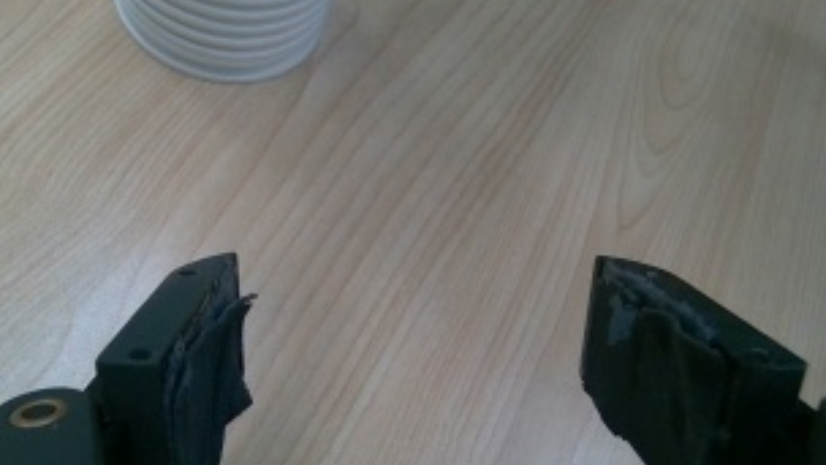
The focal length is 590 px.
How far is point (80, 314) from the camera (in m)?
0.156
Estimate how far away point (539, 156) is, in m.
0.221
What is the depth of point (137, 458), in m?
0.072
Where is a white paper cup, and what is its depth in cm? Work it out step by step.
Position in the image: (226, 20)
Edge pixels: (126, 21), (324, 21)
Size in pixels = 324 - 126 = 198 px
True size ~ 6.4 cm
Distance = focal length * true size / size in pixels = 590 * 6.4 / 198 = 19.1 cm
